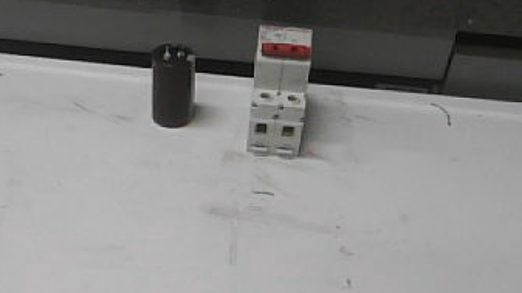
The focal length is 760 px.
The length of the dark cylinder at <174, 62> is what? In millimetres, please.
56 millimetres
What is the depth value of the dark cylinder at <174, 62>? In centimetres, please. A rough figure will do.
51 centimetres
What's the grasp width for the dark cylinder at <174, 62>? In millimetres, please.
27 millimetres
